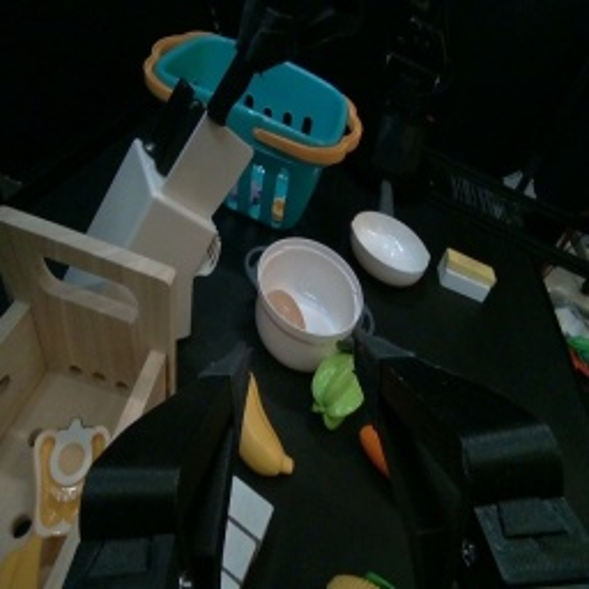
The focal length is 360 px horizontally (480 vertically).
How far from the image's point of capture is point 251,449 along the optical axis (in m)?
0.30

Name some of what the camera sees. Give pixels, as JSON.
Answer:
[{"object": "banana", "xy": [258, 433]}, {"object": "white pot", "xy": [304, 295]}, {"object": "yellow block", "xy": [472, 272]}, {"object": "carrot", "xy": [376, 442]}, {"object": "small white bowl", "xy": [387, 245]}]
